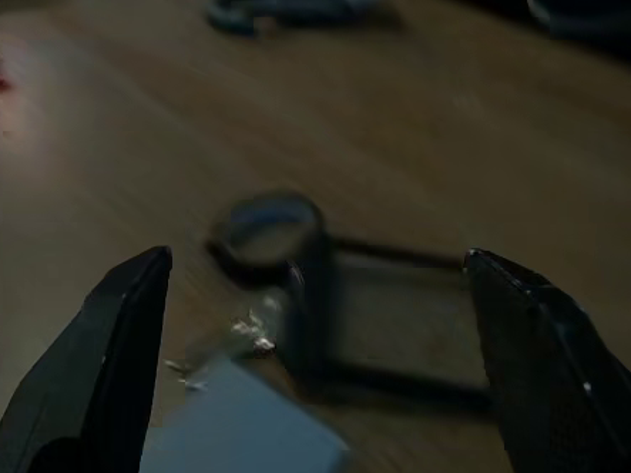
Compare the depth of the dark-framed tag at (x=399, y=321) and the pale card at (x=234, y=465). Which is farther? The dark-framed tag sits farther back.
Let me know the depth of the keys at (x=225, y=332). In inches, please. About 9.3 inches.
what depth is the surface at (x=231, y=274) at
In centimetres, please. About 25.9 centimetres.
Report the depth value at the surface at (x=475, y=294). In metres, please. Roughly 0.111 metres.
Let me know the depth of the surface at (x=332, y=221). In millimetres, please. Roughly 287 millimetres.
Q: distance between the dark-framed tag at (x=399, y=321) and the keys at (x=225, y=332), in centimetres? Straight line: 7.2 centimetres.
